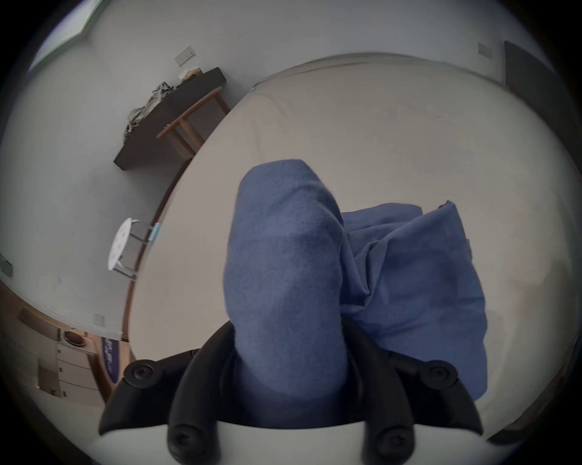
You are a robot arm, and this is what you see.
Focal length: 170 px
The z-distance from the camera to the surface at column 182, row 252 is 0.247 meters.
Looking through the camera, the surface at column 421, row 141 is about 0.189 meters away.
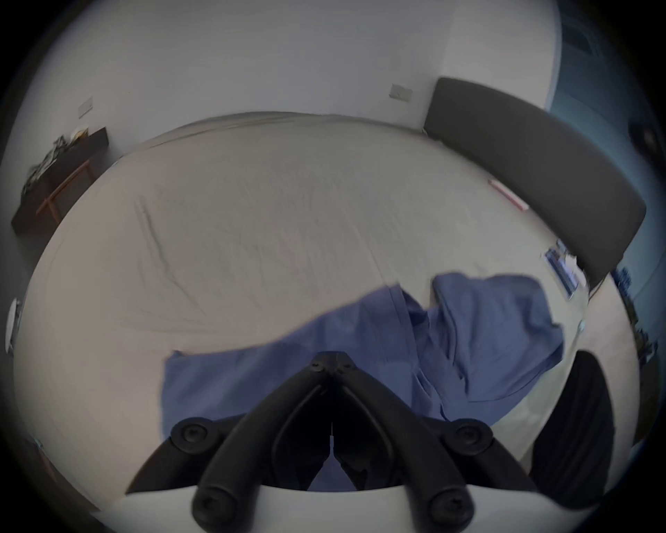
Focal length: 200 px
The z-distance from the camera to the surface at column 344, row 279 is 0.214 meters.
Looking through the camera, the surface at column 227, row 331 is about 0.158 meters away.
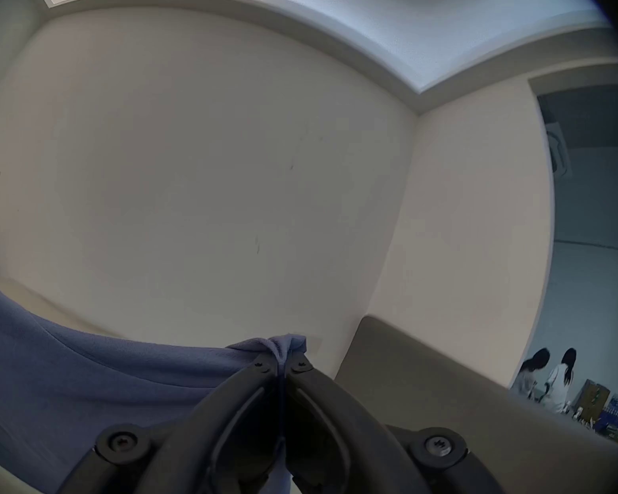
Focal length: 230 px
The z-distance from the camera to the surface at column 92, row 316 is 0.685 meters.
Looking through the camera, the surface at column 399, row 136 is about 1.227 meters away.
